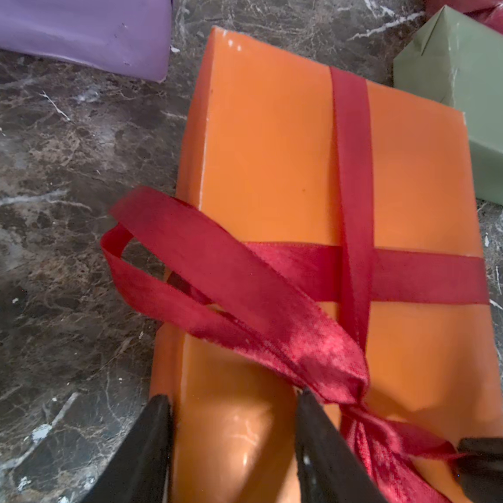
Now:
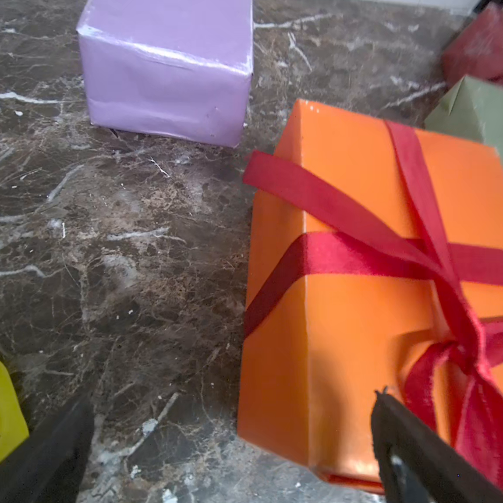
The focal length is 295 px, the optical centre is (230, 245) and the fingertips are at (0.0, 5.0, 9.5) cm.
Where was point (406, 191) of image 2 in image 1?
[336, 175]
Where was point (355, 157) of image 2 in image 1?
[282, 120]
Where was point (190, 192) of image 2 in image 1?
[99, 142]
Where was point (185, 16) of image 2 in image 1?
out of view
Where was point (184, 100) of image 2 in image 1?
[78, 12]
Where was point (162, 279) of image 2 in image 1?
[58, 258]
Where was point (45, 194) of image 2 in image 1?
out of view
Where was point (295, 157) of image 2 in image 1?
[201, 120]
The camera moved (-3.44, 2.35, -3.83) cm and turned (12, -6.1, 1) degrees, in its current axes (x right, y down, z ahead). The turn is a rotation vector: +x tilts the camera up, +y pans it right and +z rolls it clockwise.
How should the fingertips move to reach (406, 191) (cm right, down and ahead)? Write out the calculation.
In image 1: (336, 175)
Lens distortion: small
Without the rotation = (336, 175) rotated by (-12, 6.1, -1) degrees = (369, 234)
Disparity in y = 234 − 191 = 43 px
Pixels from centre = 234 − 245 = -11 px
Depth = (focal length × move down − pixels from centre × move ahead) ÷ disparity = (295 × 2.35 − (-11) × (-3.83)) ÷ 43 = (693.25 − 42.13) ÷ 43 = 651.12 ÷ 43 = 15.1 cm
Right of the camera ≈ 9.1 cm
Down from the camera ≈ -2.6 cm
Offset = (right, down, depth) − fingertips = (9.1, -2.6, 15.1) − (0.0, 5.0, 9.5) = (9.1, -7.6, 5.6) cm
Between the fingers? no
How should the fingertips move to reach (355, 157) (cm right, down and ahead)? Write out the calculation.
In image 1: (282, 120)
Lens distortion: small
Without the rotation = (282, 120) rotated by (-12, 6.1, -1) degrees = (309, 185)
Disparity in x = 309 − 355 = -46 px
Pixels from centre = 309 − 230 = 79 px
Depth = (focal length × move right − pixels from centre × move ahead) ÷ disparity = (295 × (-3.44) − 79 × (-3.83)) ÷ (-46) = (-1014.8 − (-302.57)) ÷ (-46) = -712.23 ÷ (-46) = 15.5 cm
Right of the camera ≈ 6.5 cm
Down from the camera ≈ -4.3 cm
Offset = (right, down, depth) − fingertips = (6.5, -4.3, 15.5) − (0.0, 5.0, 9.5) = (6.5, -9.3, 6.0) cm
Between the fingers? no
